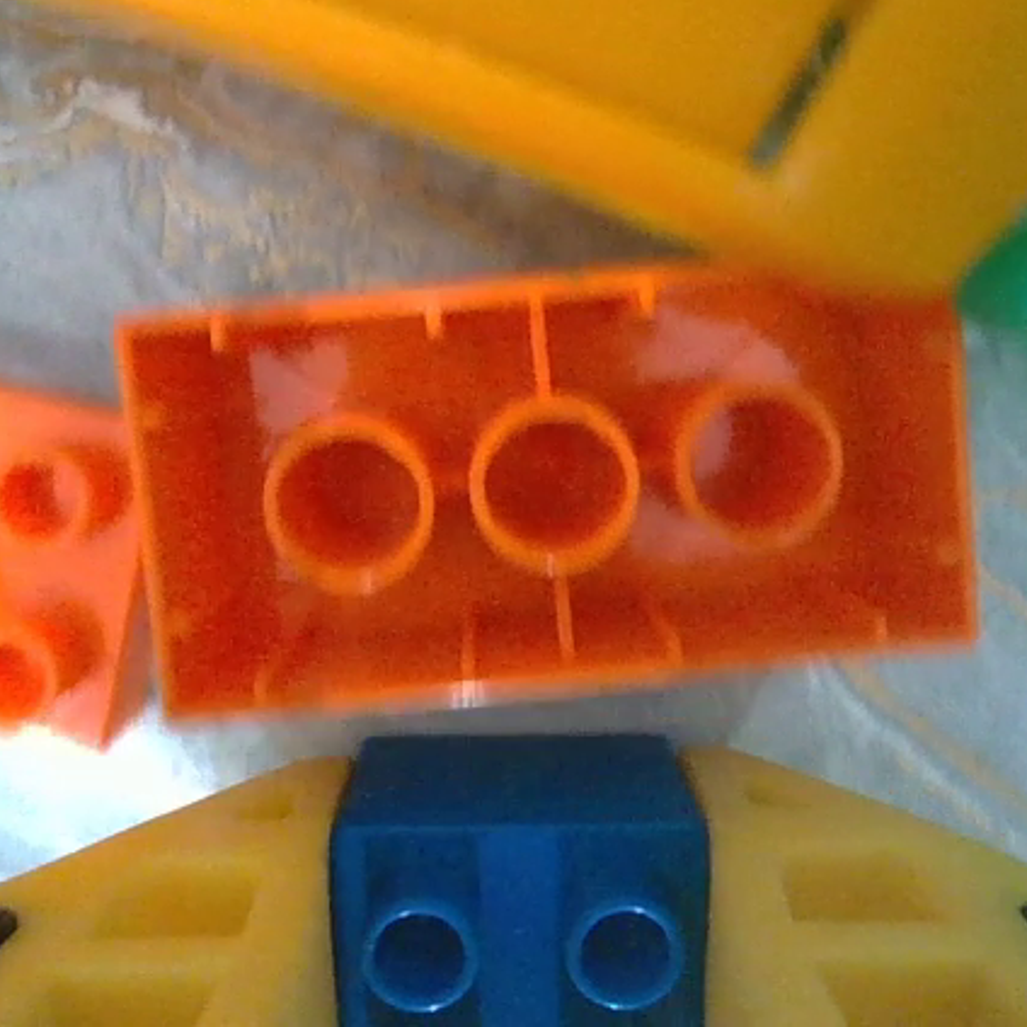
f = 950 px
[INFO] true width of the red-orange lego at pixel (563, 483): 3.1 centimetres.
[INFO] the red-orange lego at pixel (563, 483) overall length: 6.2 centimetres.
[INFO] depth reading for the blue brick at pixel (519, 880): 7.3 centimetres.
